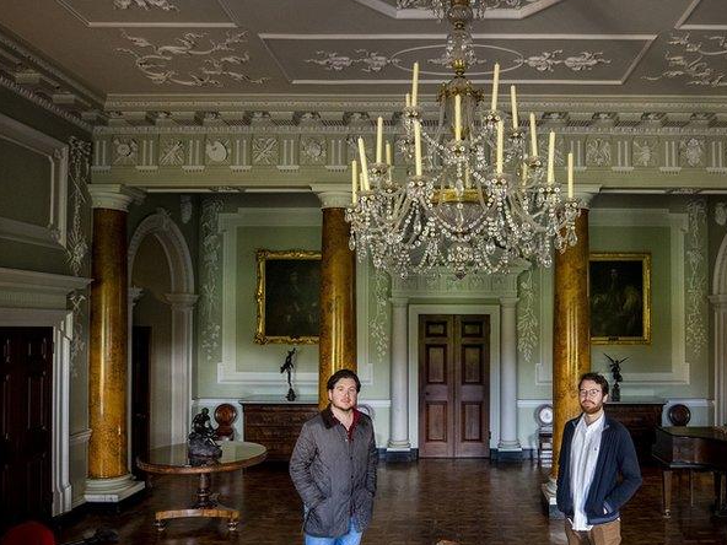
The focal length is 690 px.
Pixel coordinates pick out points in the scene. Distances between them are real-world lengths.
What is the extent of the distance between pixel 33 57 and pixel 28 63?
0.27 ft

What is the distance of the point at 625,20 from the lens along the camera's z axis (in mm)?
4764

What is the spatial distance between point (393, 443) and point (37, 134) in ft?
19.0

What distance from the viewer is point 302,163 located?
23.2ft

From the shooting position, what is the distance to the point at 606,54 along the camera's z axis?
5363 mm

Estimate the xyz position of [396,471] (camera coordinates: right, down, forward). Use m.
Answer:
(0.43, 2.57, 8.82)

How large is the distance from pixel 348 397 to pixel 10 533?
293 cm

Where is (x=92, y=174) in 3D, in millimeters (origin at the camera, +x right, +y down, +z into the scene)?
(-2662, -965, 7348)

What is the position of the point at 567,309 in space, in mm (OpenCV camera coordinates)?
(2041, 372, 6667)

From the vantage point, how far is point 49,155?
6728mm

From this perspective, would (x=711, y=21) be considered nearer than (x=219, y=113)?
Yes

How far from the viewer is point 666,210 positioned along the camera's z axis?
31.0 feet

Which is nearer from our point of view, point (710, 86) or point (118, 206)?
point (710, 86)

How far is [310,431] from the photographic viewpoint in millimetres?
3617

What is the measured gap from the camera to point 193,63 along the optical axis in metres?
5.98

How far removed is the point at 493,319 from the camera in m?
9.79

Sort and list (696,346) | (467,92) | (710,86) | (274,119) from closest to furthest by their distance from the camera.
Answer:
1. (467,92)
2. (710,86)
3. (274,119)
4. (696,346)

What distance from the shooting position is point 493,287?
970 cm

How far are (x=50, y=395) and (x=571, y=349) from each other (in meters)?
4.91

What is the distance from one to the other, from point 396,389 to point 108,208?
14.7 feet

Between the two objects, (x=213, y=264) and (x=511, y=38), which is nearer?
(x=511, y=38)

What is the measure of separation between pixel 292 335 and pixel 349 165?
3769 mm

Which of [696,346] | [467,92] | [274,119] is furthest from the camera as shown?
[696,346]
